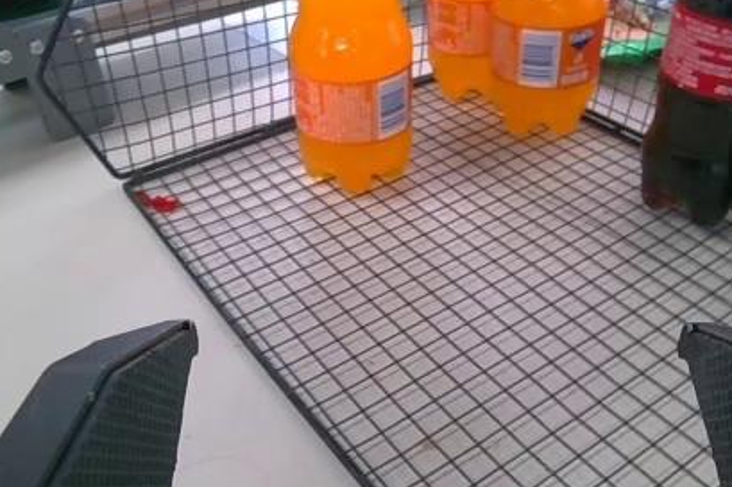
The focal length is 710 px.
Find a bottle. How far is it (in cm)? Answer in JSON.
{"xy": [351, 40], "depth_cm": 32.1}
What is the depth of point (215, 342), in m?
0.302
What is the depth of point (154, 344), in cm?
8.6
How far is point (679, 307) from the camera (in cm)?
30.2
